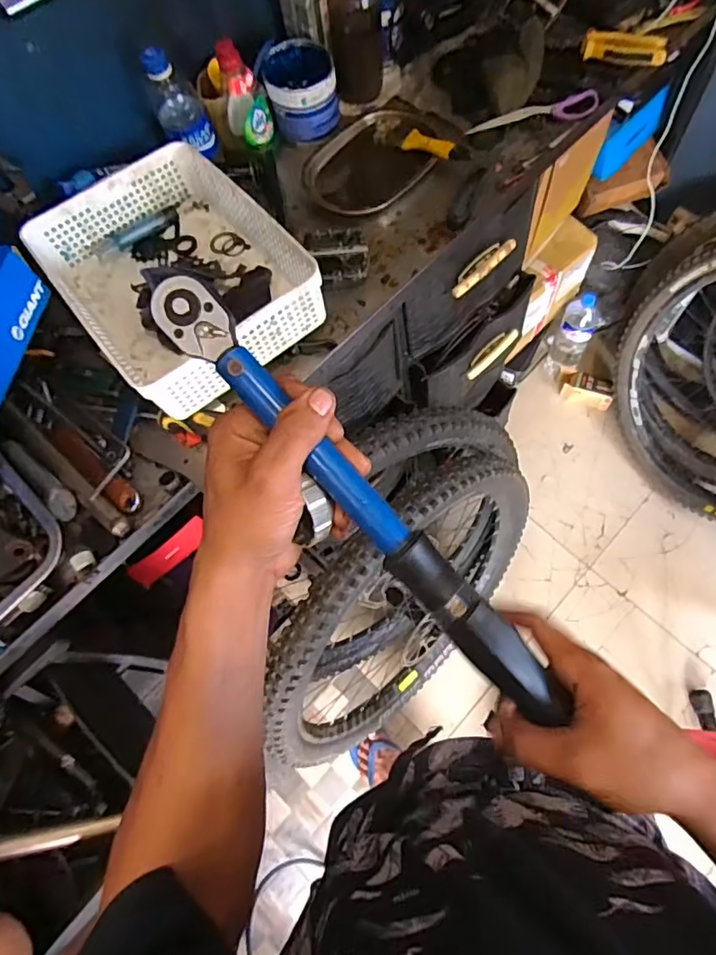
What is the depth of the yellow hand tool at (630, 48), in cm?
81.7
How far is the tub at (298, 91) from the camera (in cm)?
78.6
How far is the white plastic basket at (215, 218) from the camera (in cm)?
67.8
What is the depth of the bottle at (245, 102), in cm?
73.2
